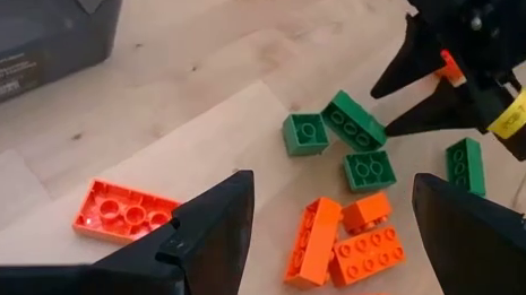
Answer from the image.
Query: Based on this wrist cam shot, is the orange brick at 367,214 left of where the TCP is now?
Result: no
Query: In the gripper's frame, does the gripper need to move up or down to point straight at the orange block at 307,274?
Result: down
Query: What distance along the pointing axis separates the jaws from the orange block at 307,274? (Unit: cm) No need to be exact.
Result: about 11 centimetres
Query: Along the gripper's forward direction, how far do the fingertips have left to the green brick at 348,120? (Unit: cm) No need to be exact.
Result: about 24 centimetres
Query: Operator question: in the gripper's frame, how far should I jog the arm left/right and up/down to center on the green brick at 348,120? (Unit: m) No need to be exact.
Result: 0.04 metres right, then 0.06 metres down
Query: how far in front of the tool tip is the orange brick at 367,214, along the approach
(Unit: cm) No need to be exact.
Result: about 16 centimetres
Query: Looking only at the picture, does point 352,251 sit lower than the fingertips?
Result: yes
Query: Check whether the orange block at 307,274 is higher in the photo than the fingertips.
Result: no
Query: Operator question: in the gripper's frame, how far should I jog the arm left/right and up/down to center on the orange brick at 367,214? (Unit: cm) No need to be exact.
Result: 5 centimetres right, then 11 centimetres down
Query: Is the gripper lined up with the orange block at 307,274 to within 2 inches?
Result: no
